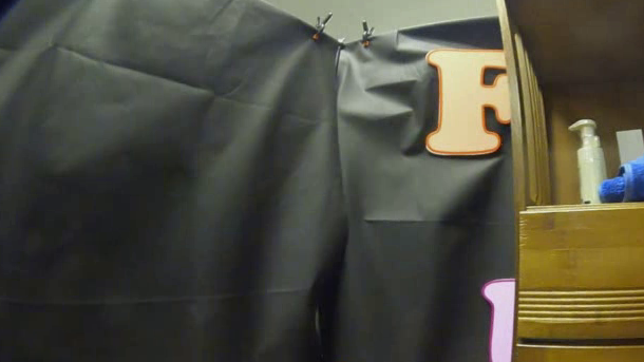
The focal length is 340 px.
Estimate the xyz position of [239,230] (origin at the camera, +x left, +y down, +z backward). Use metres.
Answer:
(0.133, 0.082, -0.518)

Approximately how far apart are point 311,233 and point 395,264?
0.574 ft

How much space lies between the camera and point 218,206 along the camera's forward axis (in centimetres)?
50.7

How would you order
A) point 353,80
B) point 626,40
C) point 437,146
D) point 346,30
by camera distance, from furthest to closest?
point 346,30 → point 353,80 → point 437,146 → point 626,40

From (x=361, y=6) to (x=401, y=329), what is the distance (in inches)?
44.02

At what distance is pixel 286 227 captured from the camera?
57.7 cm

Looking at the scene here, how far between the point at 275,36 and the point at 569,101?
640 mm

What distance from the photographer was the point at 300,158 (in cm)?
66.1

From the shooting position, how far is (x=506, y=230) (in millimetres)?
555

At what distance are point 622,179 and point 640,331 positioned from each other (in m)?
0.18

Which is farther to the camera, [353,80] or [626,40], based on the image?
[353,80]

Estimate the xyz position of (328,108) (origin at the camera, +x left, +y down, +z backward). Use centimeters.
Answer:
(-0.9, -19.0, -77.1)

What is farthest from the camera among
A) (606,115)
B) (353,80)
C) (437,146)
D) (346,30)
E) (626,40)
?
(346,30)

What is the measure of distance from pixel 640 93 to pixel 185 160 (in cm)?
82.9

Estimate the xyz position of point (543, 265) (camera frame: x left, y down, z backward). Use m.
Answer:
(-0.188, 0.081, -0.236)

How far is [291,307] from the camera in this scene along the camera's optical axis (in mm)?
521

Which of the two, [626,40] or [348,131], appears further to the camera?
[348,131]

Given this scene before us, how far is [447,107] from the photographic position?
70.8 cm

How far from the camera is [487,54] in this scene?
2.278 feet

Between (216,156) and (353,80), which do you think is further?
(353,80)

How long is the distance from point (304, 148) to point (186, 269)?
35.3cm

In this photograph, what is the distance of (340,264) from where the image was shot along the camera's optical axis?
2.070 feet

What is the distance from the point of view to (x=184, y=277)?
43.7 centimetres
